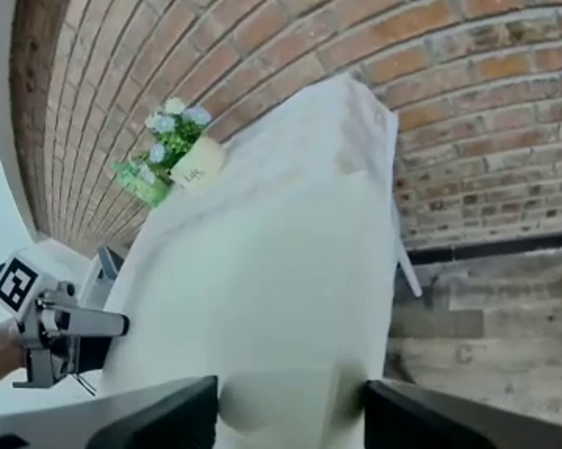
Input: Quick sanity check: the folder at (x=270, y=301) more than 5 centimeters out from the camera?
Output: Yes
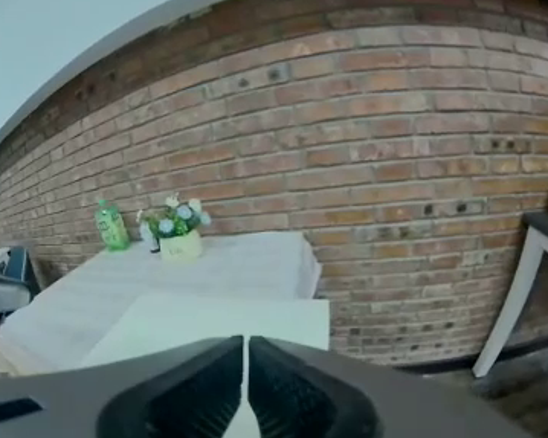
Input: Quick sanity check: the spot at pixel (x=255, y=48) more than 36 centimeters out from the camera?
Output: Yes
